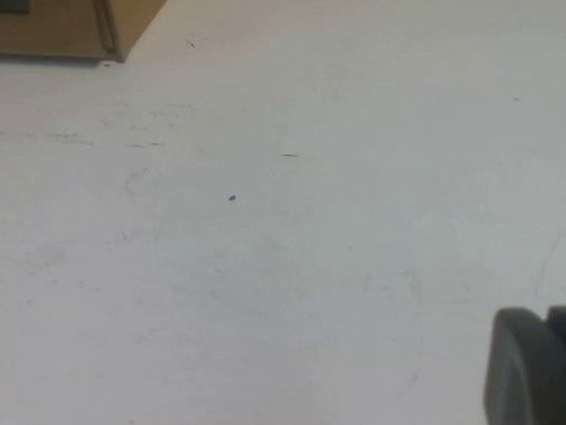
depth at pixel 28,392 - 265mm
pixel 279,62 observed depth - 472mm
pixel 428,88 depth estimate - 437mm
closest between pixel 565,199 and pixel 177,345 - pixel 177,345
